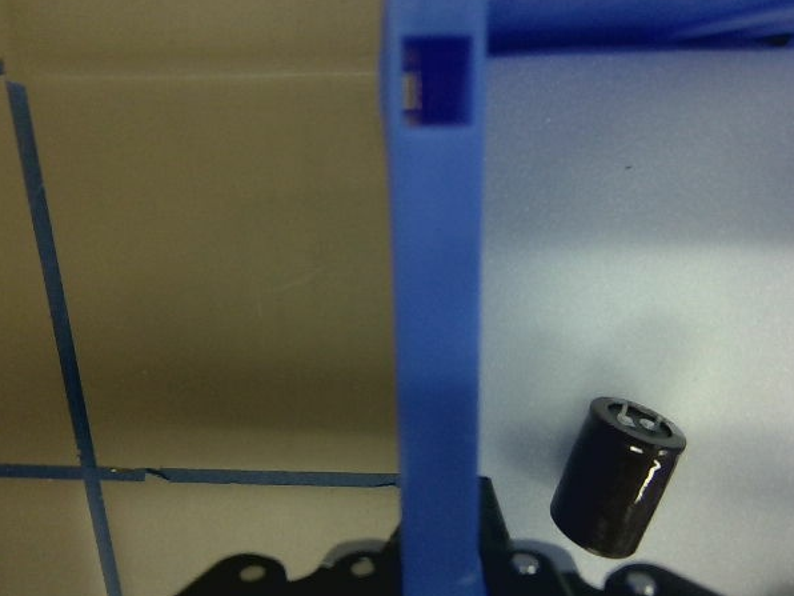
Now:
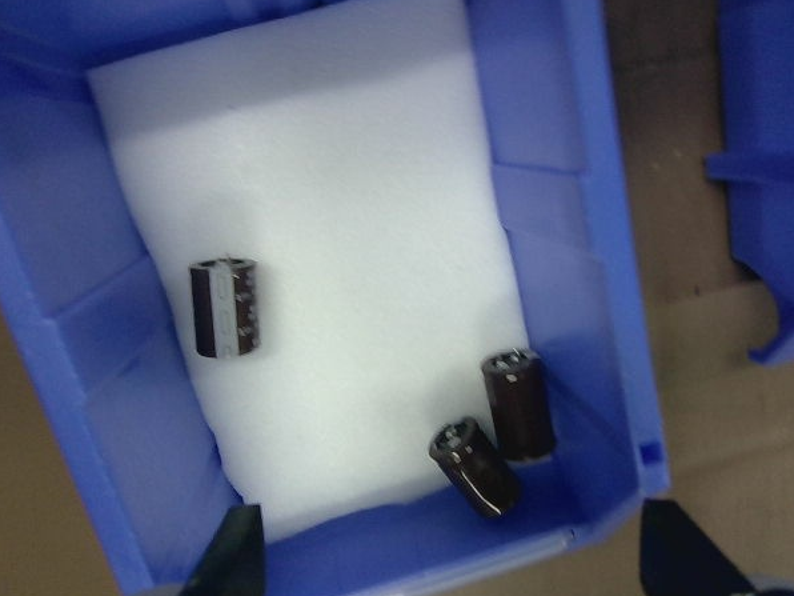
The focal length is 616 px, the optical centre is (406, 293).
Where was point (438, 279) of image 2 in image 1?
out of view
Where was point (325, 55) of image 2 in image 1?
out of view
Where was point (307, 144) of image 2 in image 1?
out of view
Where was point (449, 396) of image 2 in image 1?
out of view
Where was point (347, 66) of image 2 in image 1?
out of view
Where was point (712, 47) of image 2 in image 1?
out of view
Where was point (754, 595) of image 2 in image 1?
on the gripper
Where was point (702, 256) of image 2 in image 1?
out of view
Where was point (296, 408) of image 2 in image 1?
out of view
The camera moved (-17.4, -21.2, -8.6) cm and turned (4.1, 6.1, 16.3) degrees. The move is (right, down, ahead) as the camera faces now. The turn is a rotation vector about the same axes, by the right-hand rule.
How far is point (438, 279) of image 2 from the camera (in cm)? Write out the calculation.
Same point in image 1: out of view, so can't triangulate
Depth ≈ 32.8 cm
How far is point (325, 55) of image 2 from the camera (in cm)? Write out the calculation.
Same point in image 1: out of view, so can't triangulate
Depth ≈ 29.4 cm
